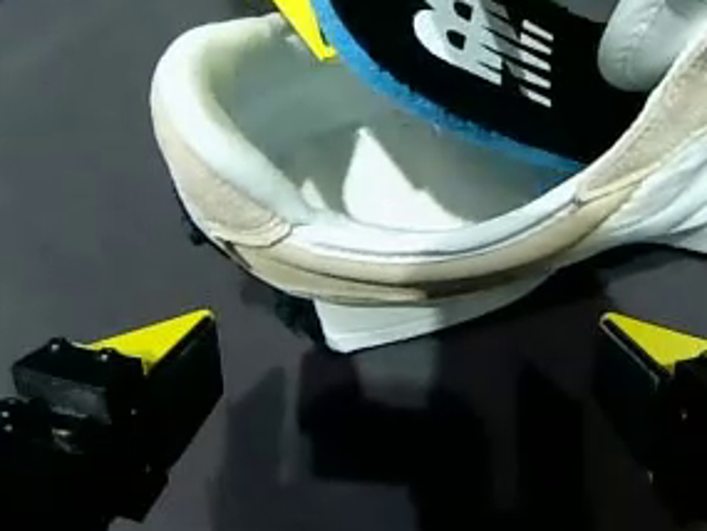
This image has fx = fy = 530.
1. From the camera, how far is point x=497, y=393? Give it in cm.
roughly 18.1cm
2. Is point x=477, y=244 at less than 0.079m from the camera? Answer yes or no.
no
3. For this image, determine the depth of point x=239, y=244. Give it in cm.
roughly 11.5cm
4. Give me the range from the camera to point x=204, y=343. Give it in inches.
roughly 4.2in
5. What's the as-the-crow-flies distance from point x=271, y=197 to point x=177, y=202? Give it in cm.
roughly 13.7cm
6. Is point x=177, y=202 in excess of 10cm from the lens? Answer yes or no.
yes
